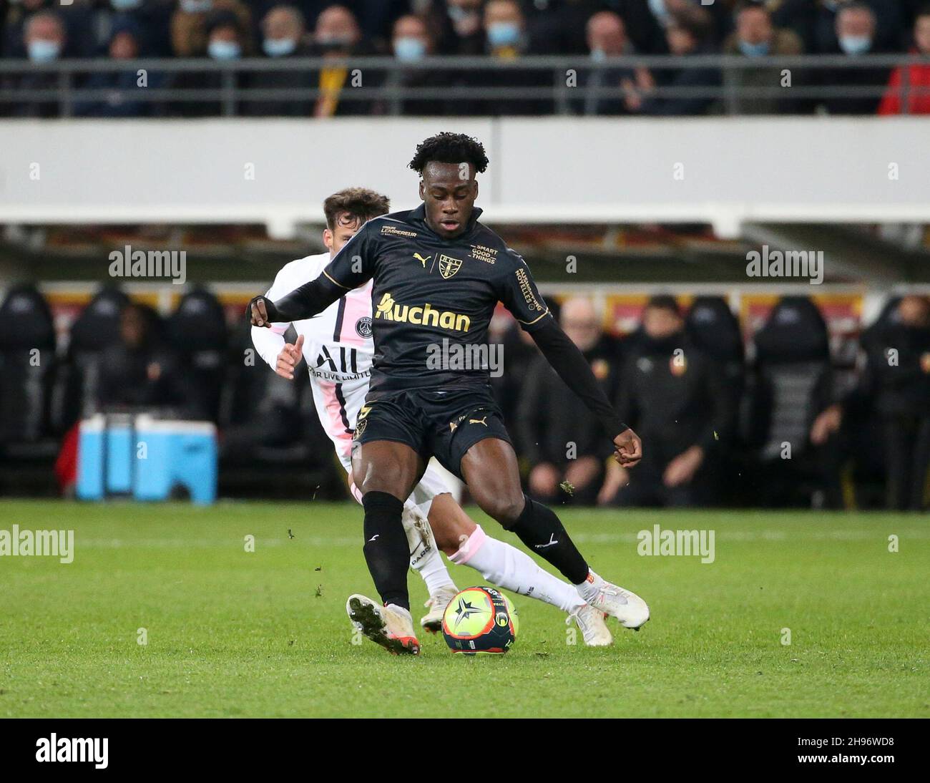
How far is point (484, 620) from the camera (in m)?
7.40
